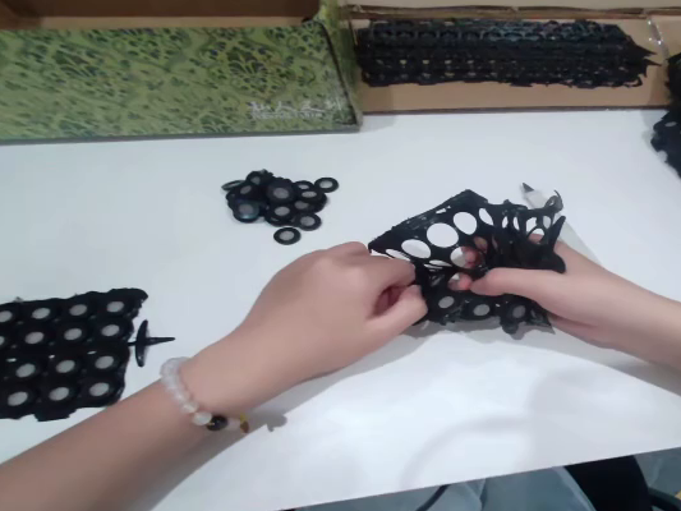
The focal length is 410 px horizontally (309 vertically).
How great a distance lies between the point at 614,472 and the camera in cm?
37.8

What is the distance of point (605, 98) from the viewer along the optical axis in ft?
1.256

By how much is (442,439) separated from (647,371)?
152mm

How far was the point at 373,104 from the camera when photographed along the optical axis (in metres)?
0.423

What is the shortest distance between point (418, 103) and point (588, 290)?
0.309 metres

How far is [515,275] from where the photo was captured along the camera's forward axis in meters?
0.216

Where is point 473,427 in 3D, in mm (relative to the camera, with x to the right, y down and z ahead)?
(81, 145, 235)

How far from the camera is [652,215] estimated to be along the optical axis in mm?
300

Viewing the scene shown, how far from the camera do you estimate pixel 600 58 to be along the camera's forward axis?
0.407 m

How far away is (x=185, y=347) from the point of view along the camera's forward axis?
317 mm

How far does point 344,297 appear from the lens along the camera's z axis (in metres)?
0.237

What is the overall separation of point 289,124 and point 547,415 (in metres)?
0.375

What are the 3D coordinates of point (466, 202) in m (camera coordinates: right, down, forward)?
(0.075, -0.043, 0.246)

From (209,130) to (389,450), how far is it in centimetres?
36.9

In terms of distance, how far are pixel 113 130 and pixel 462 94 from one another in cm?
29.6

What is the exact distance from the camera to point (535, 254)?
21.7 cm

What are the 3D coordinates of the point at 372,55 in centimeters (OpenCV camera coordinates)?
(4.0, -25.7, 45.8)
